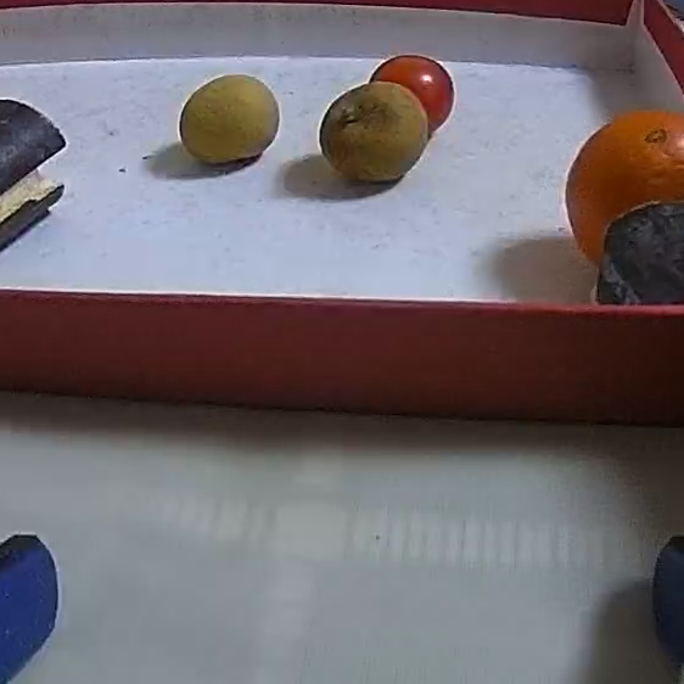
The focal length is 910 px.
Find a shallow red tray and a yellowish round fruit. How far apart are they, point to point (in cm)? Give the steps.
Shallow red tray: at (185, 355), depth ≈ 17.2 cm
Yellowish round fruit: at (229, 119), depth ≈ 25.0 cm
Gap across the image ≈ 6.4 cm
Depth gap = 25.0 − 17.2 = 7.8 cm
Distance = √(gap across the image² + depth gap²) = √(6.4² + 7.8²) = 10.1 cm
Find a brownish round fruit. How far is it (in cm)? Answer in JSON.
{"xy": [376, 132], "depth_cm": 24.0}
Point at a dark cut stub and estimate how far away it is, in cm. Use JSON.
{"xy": [674, 264], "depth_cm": 17.4}
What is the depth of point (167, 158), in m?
0.269
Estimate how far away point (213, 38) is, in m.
0.323
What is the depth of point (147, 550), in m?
0.157
